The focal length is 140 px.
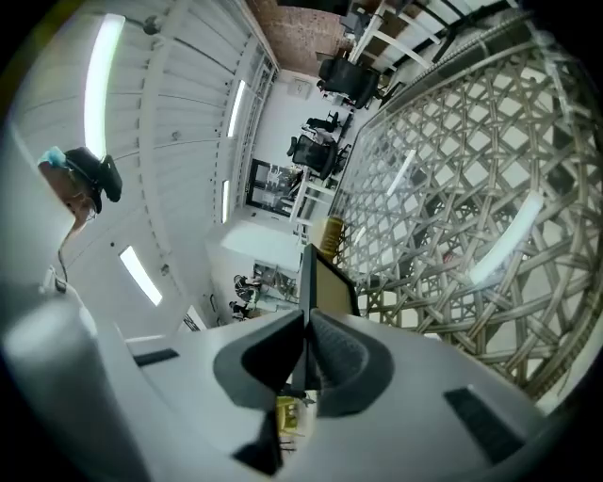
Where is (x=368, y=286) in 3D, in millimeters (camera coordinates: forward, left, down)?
(207, -96, 72)

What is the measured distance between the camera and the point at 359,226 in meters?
0.296

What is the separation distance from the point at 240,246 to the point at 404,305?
4028mm

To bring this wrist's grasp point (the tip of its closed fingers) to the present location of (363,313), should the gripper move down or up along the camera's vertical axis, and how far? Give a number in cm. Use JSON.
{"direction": "down", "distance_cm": 5.9}

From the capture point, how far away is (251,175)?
15.597 feet

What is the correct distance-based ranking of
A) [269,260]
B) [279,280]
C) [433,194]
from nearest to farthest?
[433,194]
[279,280]
[269,260]

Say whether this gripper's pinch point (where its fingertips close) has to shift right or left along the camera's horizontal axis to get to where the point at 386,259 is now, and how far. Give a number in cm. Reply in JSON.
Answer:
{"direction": "right", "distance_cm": 12.2}

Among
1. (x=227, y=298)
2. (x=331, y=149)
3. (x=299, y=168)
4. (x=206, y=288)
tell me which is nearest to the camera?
(x=331, y=149)

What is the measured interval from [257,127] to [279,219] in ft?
10.883

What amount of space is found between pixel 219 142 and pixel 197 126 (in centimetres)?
87.4

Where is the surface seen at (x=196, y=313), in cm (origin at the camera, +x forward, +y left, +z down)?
(334.5, 331.6, 220.6)

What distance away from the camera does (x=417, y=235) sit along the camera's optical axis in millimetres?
146

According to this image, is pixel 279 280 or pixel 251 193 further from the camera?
pixel 251 193

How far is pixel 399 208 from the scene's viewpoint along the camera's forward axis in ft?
0.617

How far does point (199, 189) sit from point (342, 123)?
4.414 meters

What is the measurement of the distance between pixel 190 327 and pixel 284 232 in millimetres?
5151

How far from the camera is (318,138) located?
2540mm

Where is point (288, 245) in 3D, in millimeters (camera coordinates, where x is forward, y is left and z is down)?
(4339, 566, 149)

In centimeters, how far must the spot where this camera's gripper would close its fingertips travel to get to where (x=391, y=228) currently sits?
17.6

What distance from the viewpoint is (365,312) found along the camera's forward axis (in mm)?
191

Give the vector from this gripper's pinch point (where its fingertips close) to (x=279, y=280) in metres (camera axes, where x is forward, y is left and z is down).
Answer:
(2.540, 0.527, 0.710)

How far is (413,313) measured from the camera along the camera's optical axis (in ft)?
0.400

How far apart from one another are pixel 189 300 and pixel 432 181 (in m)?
4.623

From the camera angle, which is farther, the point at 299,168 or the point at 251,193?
the point at 251,193

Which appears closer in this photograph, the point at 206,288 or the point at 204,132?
the point at 204,132

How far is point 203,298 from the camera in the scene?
3999 mm

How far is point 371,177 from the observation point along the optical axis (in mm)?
295
